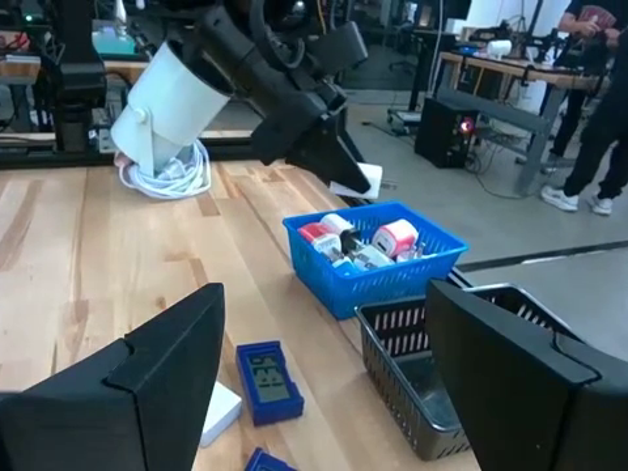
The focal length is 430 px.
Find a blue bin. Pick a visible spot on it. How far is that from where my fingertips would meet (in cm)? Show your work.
Where the fingertips would meet: pixel (335, 308), depth ≈ 10.9 cm
Blue bin: pixel (395, 281), depth ≈ 38.2 cm
Forward = object depth - fingertip depth = 38.2 - 10.9 = 27.3 cm
Right of the fingertips ≈ 8.0 cm
Down from the fingertips ≈ 2.3 cm
Total distance = sqrt(forward^2 + right^2 + down^2) = sqrt(27.3^2 + 8.0^2 + 2.3^2) = 28.5 cm
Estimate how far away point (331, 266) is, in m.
0.36
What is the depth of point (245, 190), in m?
0.64
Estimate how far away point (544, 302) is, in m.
1.94
